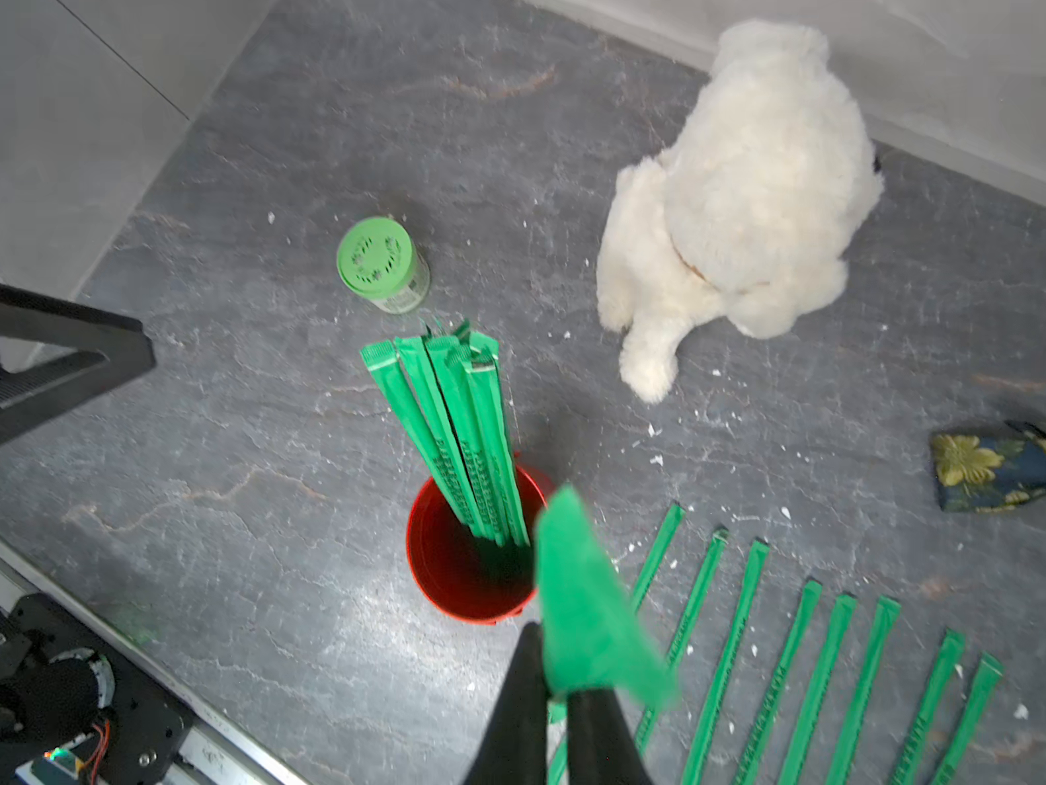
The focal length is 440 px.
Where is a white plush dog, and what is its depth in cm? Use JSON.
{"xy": [742, 197], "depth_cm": 21.0}
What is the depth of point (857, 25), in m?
0.39
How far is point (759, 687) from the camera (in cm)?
34.9
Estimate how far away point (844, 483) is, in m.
0.37
